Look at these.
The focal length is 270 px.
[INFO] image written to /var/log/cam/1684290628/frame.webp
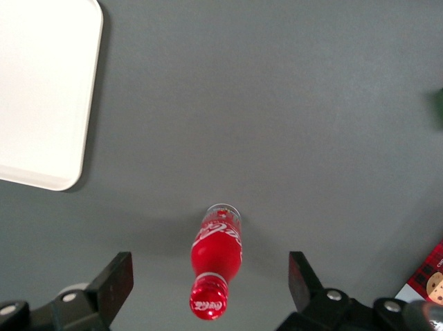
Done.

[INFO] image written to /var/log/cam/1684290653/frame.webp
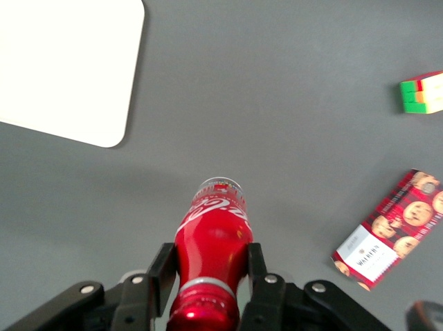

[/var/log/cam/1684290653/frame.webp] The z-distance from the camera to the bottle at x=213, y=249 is 14 centimetres.
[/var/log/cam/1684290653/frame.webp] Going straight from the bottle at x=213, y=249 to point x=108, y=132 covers 41 centimetres.
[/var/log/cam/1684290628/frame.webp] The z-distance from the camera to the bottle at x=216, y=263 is 23 centimetres.
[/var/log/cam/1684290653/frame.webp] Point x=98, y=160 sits 50 centimetres from the camera.
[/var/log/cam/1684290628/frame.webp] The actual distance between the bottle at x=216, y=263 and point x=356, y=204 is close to 24 centimetres.
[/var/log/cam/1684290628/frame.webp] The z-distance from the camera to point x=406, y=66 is 35 centimetres.
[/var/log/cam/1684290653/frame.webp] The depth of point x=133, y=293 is 10 centimetres.
